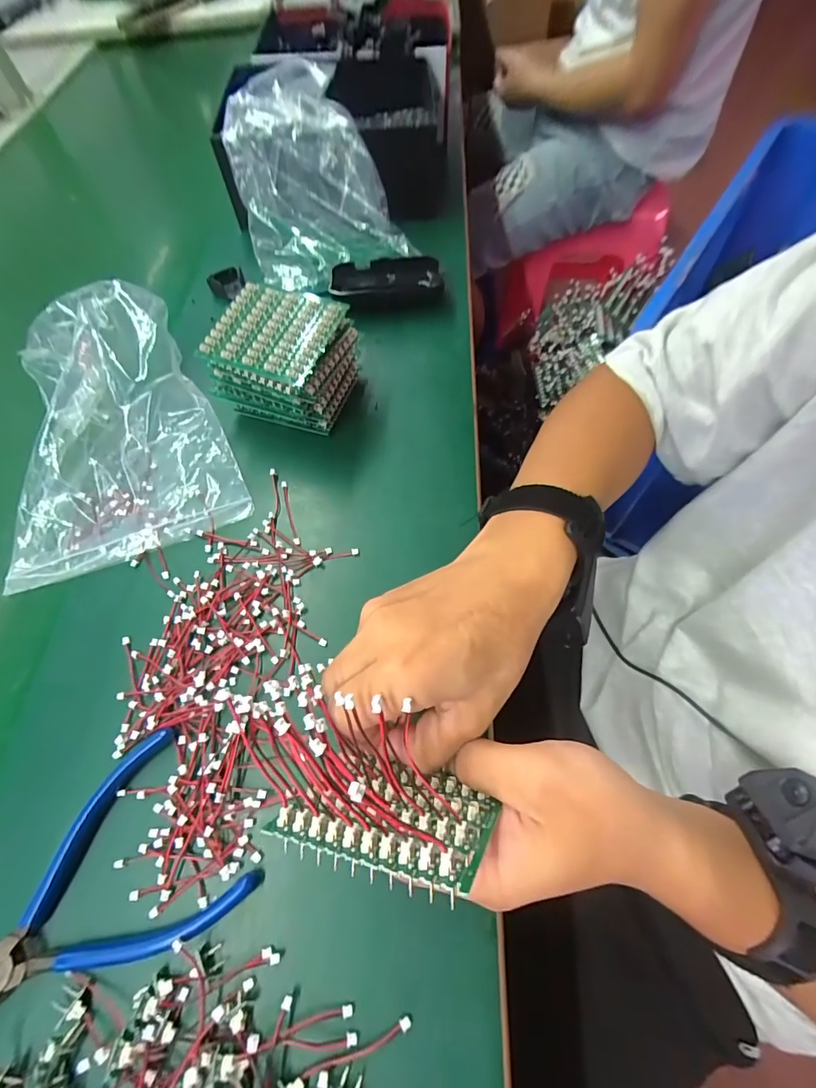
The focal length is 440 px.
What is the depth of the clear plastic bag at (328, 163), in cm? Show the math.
Edges: (270, 67), (363, 264)
Real span: about 22.1 cm
Span in pixels = sqrt((363 - 270)^2 + (264 - 67)^2) = 218 px
Depth = focal length * real span / span in pixels = 440 * 22.1 / 218 = 44.6 cm
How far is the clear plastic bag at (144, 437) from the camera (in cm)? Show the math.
Edges: (112, 279), (112, 565)
Real span: about 22.1 cm
Span in pixels = 565 - 279 = 286 px
Depth = focal length * real span / span in pixels = 440 * 22.1 / 286 = 34.0 cm
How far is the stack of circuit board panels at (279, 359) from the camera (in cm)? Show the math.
Edges: (203, 339), (357, 381)
Real span: about 12.9 cm
Span in pixels = sqrt((357 - 203)^2 + (381 - 339)^2) = 160 px
Depth = focal length * real span / span in pixels = 440 * 12.9 / 160 = 35.5 cm
